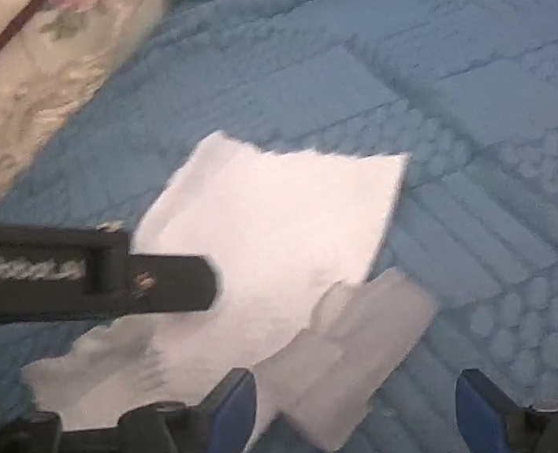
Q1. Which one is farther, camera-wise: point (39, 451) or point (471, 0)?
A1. point (471, 0)

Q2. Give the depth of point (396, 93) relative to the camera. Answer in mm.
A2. ~278 mm

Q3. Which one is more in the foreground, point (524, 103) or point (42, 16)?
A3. point (524, 103)

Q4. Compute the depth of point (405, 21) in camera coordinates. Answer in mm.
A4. ~316 mm

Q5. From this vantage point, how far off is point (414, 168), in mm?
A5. ~244 mm

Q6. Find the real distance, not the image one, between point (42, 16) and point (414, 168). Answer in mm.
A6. ~253 mm

